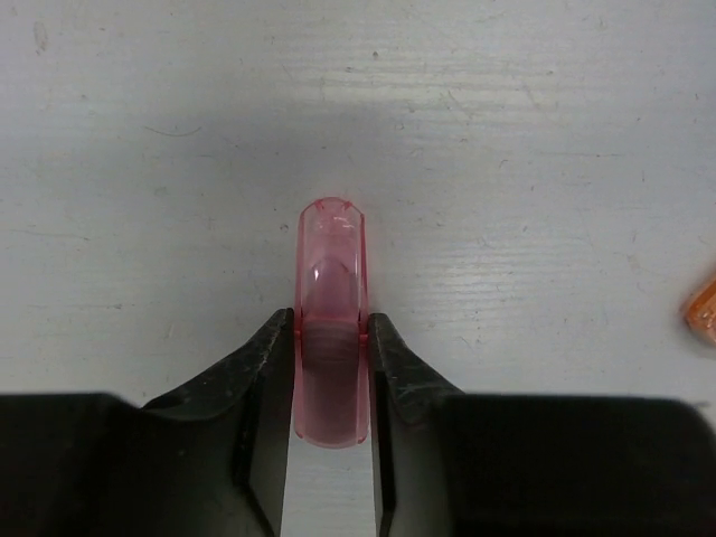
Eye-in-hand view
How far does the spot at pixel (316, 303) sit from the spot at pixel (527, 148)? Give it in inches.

About 3.2in.

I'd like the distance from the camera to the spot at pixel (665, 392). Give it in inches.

The depth is 6.3in.

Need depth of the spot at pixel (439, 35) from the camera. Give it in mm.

That's 127mm.

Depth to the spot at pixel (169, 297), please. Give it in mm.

150mm from the camera.

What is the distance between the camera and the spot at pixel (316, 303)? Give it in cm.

The camera is 14.4cm from the spot at pixel (316, 303).

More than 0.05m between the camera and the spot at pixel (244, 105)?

Yes.

